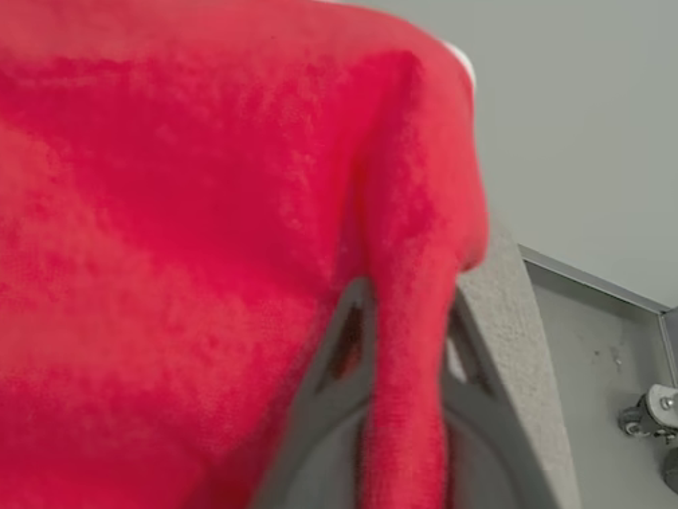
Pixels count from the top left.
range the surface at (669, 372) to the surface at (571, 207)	11.7 inches
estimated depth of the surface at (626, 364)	29.5 inches
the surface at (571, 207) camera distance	24.3 inches
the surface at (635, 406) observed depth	28.2 inches
